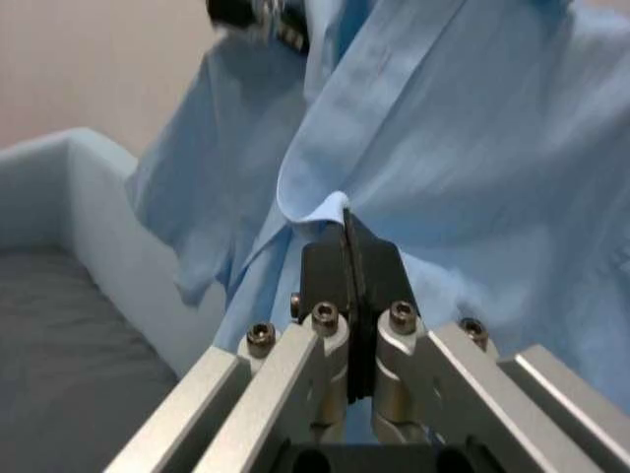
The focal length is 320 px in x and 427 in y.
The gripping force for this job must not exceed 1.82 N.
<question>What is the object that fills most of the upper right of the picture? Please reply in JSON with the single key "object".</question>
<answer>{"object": "blue cloth"}</answer>
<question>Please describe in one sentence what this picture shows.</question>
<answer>A gripper with black fingertips and metal linkages is holding a hanging light blue cloth, with a pale raised edge and a dark grey surface visible to the left.</answer>
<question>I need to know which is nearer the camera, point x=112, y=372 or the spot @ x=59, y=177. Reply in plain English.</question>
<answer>Point x=112, y=372 is nearer.</answer>
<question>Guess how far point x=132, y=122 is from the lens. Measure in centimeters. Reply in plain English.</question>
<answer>It's roughly 109.7 cm from the lens.</answer>
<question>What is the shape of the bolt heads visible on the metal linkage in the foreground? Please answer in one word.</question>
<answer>Round</answer>
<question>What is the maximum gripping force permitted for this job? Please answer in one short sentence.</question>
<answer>The maximum permitted gripping force is 1.82 N.</answer>
